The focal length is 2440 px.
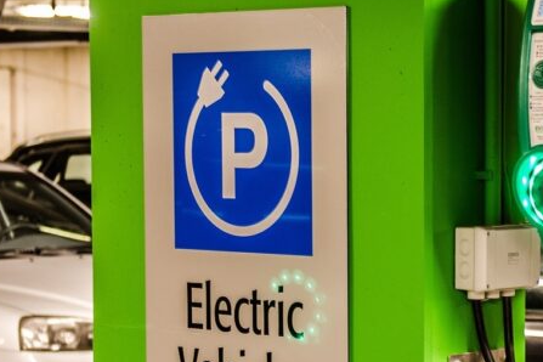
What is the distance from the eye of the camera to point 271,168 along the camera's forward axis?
5285 mm

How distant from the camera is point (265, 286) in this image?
5327 mm

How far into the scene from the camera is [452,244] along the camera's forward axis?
504 cm

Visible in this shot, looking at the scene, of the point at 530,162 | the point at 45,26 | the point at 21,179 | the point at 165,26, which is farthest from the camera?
the point at 45,26

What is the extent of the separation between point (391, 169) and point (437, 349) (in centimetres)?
38

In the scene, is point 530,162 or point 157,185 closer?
point 530,162

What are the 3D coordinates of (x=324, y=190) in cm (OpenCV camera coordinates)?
(11, 2, 517)

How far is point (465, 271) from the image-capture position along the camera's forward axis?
5015 millimetres

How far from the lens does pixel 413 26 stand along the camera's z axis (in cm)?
493

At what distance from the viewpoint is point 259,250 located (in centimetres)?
533

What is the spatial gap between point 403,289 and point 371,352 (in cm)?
17

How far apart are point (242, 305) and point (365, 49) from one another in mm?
694

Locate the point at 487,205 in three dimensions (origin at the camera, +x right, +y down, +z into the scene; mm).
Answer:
(455, 52, 5119)

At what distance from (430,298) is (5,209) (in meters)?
9.69

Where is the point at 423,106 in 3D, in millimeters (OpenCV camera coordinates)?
(307, -151, 4931)

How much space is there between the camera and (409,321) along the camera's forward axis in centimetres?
500

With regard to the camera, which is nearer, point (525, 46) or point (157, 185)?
point (525, 46)

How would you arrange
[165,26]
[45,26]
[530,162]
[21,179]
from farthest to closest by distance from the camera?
[45,26] > [21,179] > [165,26] > [530,162]

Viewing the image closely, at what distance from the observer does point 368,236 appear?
16.7 ft

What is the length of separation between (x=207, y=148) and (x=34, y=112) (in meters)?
26.6

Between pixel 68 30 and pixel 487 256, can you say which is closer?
pixel 487 256

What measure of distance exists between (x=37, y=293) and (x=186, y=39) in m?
7.30

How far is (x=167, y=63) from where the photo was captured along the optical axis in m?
5.55
